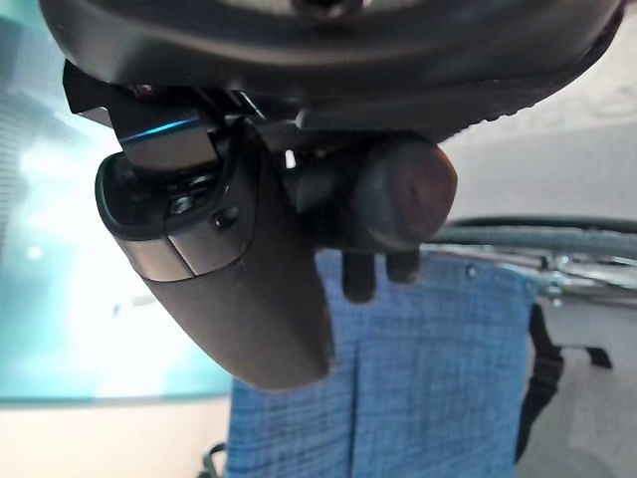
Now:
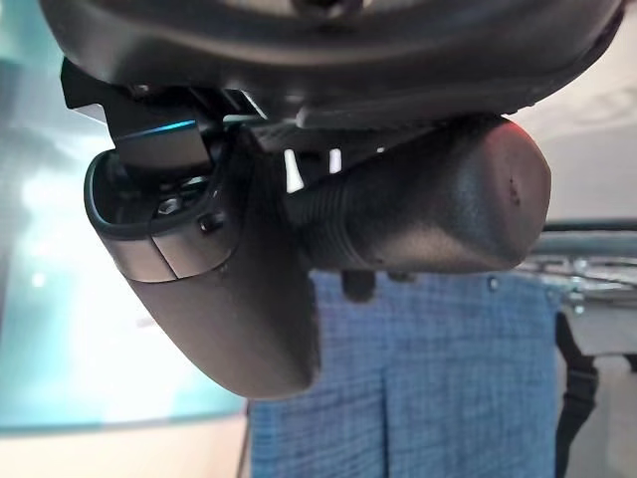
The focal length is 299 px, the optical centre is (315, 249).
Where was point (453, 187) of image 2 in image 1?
[378, 188]
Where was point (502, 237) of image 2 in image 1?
[413, 228]
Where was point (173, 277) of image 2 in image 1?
moved
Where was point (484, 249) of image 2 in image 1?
[399, 236]
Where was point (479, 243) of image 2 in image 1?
[395, 231]
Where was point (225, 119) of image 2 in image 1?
on the gripper
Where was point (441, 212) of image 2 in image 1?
[369, 206]
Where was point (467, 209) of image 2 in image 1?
[387, 205]
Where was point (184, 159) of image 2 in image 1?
on the gripper
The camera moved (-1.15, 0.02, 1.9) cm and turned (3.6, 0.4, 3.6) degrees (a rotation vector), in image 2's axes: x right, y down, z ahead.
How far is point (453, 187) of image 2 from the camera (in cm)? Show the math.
Same point in image 1: (378, 188)
Lens distortion: small
Corrected for the turn = (378, 188) rotated by (-3.6, -0.4, -3.6) degrees = (372, 204)
Shift in x = 372 - 453 = -81 px
Pixels from centre = 372 - 315 = 57 px
Depth = (focal length × move right - pixels from centre × move ahead) / shift = (299 × (-1.15) - 57 × 1.9) / (-81) = (-343.85 - 108.3) / (-81) = -452.15 / (-81) = 5.6 cm
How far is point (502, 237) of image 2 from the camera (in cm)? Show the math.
Same point in image 1: (413, 228)
Lens distortion: small
Corrected for the turn = (413, 228) rotated by (-3.6, -0.4, -3.6) degrees = (409, 241)
Shift in x = 409 - 502 = -93 px
Pixels from centre = 409 - 315 = 94 px
Depth = (focal length × move right - pixels from centre × move ahead) / shift = (299 × (-1.15) - 94 × 1.9) / (-93) = (-343.85 - 178.6) / (-93) = -522.45 / (-93) = 5.6 cm
